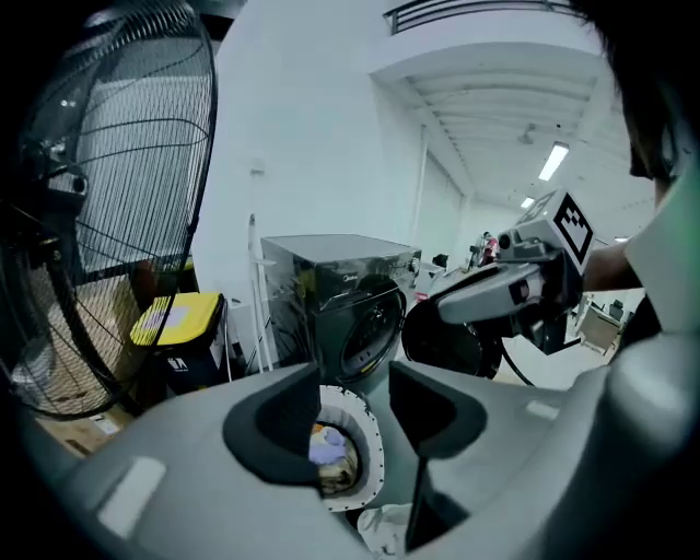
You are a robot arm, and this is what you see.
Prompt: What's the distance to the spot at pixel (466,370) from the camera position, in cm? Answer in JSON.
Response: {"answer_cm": 54.8}

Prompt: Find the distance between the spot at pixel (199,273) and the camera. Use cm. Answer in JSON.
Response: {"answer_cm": 69.8}

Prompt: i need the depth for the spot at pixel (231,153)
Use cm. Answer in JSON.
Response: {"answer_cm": 61.1}

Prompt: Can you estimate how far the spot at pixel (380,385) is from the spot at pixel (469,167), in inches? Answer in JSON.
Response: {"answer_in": 171.8}

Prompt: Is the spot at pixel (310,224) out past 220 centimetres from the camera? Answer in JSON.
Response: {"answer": false}

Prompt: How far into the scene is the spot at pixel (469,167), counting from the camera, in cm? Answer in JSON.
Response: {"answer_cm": 270.8}

